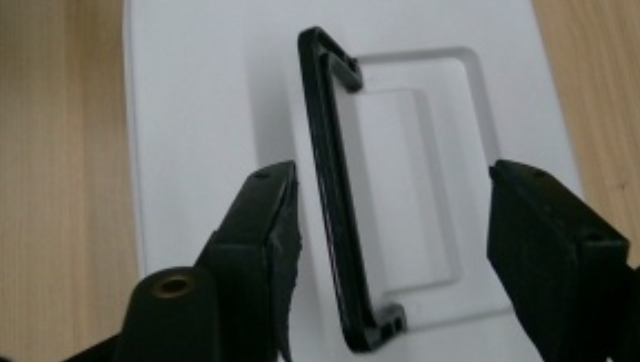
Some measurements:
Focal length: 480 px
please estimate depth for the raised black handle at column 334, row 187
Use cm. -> Roughly 15.6 cm.
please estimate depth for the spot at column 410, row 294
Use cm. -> Roughly 18.4 cm.
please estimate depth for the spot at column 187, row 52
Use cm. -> Roughly 19.3 cm.
